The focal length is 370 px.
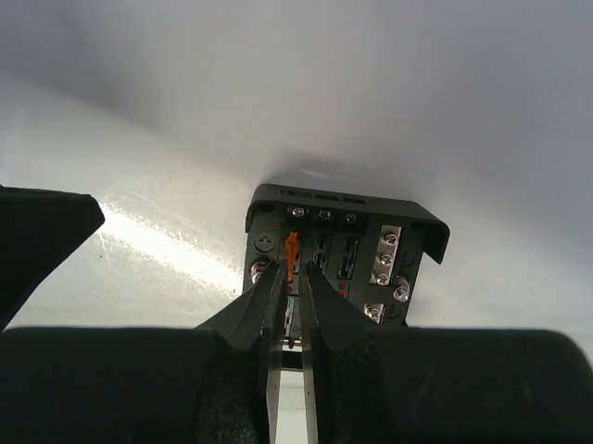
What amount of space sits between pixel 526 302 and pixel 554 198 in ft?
0.207

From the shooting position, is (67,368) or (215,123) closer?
(67,368)

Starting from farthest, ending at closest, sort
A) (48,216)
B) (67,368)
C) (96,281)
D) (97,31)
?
(96,281)
(97,31)
(48,216)
(67,368)

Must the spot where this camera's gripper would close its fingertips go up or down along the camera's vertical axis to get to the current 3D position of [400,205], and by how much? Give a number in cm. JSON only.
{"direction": "up", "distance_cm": 2.7}

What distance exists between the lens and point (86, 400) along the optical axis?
0.096 feet

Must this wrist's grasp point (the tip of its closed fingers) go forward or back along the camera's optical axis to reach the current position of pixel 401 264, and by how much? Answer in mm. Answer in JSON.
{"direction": "forward", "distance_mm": 26}

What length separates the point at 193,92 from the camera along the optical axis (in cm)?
16.6

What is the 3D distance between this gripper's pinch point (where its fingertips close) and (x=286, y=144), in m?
0.062

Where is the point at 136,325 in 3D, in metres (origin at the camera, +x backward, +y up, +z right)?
(-0.208, -0.058, -0.093)

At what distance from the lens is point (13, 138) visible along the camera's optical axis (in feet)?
0.560

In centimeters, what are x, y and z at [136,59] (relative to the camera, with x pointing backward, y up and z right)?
(-16.1, 7.4, -7.2)

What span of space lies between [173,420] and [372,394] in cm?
2.1

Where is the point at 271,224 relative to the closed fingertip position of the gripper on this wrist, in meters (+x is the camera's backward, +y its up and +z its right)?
(-0.012, 0.018, -0.006)

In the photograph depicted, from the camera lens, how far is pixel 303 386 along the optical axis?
8.86 inches

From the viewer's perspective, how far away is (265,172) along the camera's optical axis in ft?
0.589

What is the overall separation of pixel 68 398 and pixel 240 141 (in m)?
0.155

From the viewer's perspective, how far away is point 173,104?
0.168 metres

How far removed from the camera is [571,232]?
0.195 metres

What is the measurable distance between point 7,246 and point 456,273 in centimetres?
19.8

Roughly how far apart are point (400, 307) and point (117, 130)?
6.33 inches

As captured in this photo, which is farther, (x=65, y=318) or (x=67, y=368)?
(x=65, y=318)

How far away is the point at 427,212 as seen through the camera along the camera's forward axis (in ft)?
0.567

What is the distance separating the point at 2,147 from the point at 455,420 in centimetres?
21.7

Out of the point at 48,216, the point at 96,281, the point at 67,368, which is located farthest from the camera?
the point at 96,281

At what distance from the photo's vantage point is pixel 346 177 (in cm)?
18.2

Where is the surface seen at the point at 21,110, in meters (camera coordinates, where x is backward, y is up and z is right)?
(-0.167, 0.053, -0.129)
